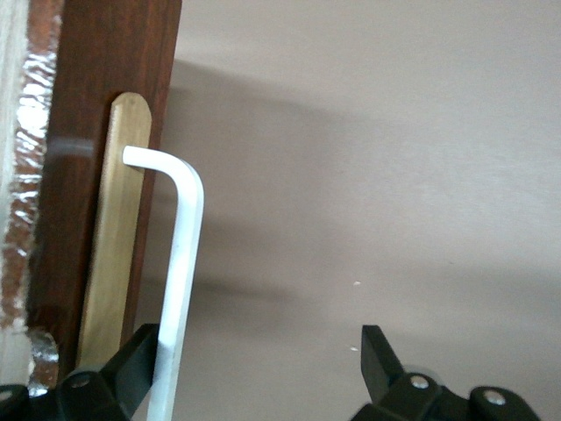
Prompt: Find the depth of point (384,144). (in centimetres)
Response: approx. 27.2 cm

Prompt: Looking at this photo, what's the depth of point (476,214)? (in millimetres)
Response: approx. 268 mm

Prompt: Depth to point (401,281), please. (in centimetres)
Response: approx. 27.4 cm

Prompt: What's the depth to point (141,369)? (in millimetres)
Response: approx. 132 mm

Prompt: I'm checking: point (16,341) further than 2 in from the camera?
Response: yep

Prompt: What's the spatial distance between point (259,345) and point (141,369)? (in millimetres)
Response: approx. 165 mm

